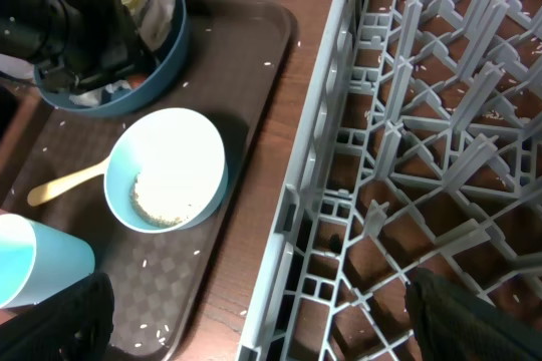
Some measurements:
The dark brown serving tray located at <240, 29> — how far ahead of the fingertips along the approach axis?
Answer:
Approx. 0.354m.
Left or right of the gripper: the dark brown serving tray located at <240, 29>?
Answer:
Left, judging by the image.
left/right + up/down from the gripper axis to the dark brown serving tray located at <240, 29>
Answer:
The gripper should go 0.019m to the left and 0.073m up.
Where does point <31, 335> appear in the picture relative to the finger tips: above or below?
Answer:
In the picture, point <31, 335> is below the finger tips.
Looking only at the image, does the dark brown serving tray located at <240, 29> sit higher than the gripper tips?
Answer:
Yes.
